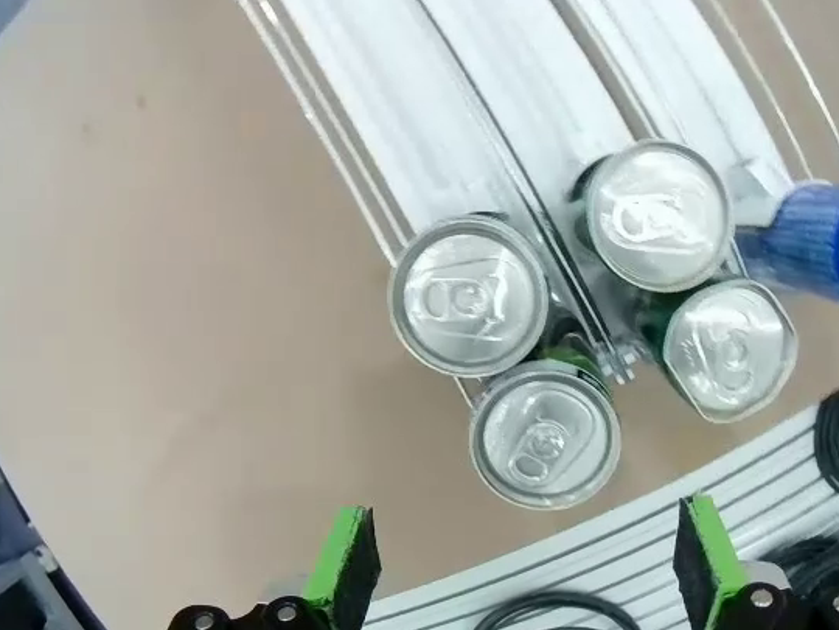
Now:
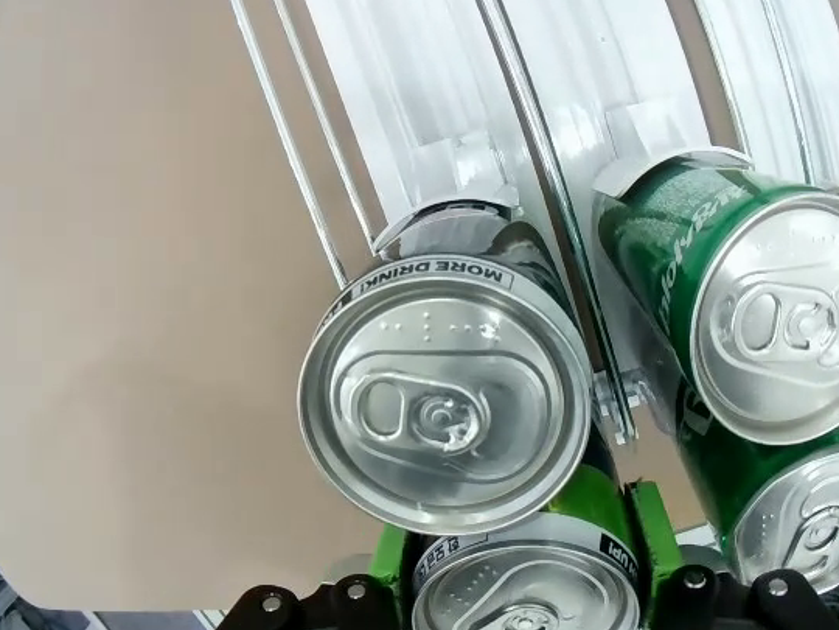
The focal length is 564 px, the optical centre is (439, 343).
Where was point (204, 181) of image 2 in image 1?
[284, 245]
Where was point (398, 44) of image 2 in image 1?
[411, 127]
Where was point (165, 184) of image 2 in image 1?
[254, 252]
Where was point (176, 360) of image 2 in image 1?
[273, 388]
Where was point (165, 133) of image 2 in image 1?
[250, 213]
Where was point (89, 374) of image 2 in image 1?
[197, 414]
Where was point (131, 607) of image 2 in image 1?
out of view
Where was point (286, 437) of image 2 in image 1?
[367, 438]
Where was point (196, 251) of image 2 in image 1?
[283, 299]
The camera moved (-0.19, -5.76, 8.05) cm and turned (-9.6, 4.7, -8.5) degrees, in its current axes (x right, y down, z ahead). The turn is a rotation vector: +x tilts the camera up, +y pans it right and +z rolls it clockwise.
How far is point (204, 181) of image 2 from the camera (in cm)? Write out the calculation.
Match in image 1: (284, 245)
Lens distortion: too large to triangulate
Depth ≈ 23.8 cm
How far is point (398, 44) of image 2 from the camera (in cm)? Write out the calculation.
Match in image 1: (411, 127)
Lens distortion: too large to triangulate
Depth ≈ 20.2 cm
